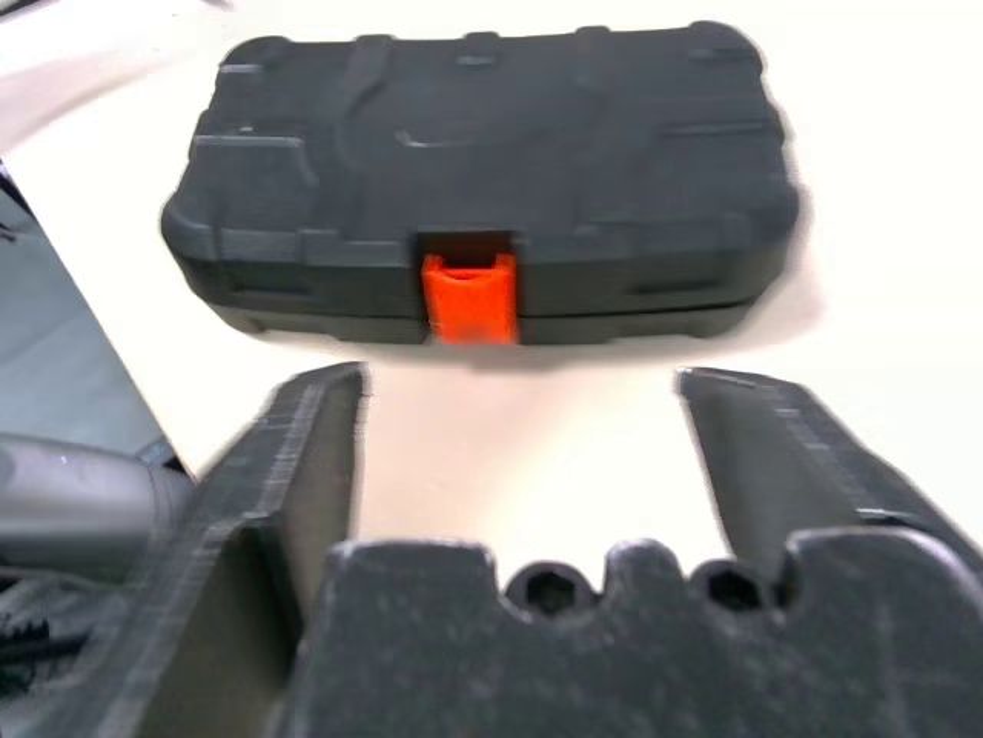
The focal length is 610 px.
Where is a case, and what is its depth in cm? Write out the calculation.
Location: (492, 154)
Endpoints: (168, 200), (790, 177)
Size in the image = √((790 − 168)² + (200 − 177)²) = 622 px
Real size ≈ 22.4 cm
Distance = focal length × real size ÷ size in the image = 610 × 22.4 ÷ 622 = 22.0 cm
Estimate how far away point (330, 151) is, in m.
0.23
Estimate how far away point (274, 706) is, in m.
0.07
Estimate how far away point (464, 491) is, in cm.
21.8
